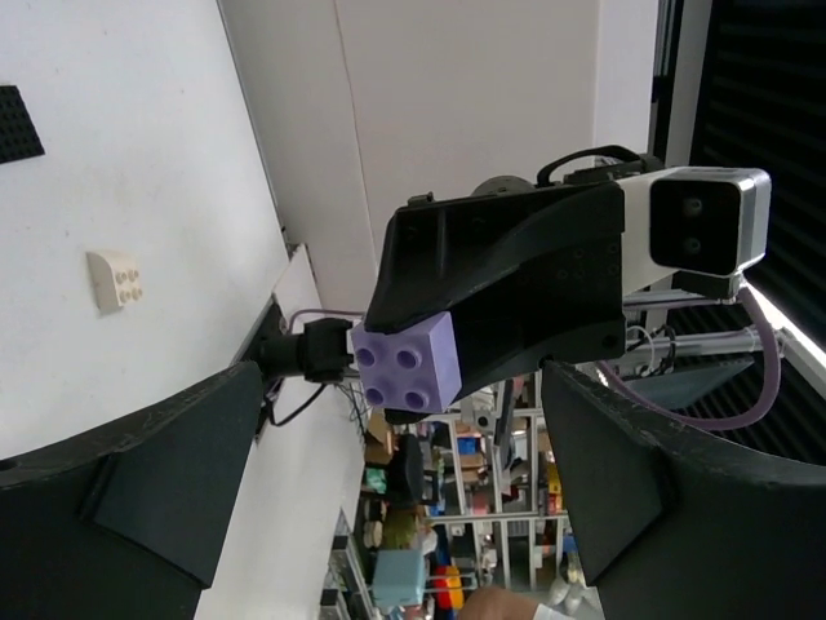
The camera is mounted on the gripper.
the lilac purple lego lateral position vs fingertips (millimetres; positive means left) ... -3
